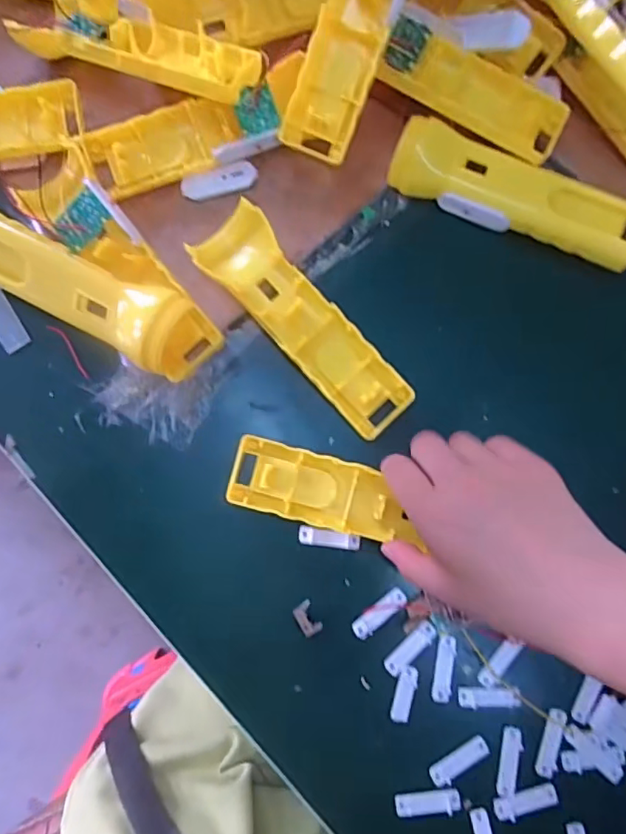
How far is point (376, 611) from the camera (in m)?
0.33
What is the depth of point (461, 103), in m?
0.34
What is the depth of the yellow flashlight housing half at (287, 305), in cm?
34.7
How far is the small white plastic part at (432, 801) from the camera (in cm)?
32.0
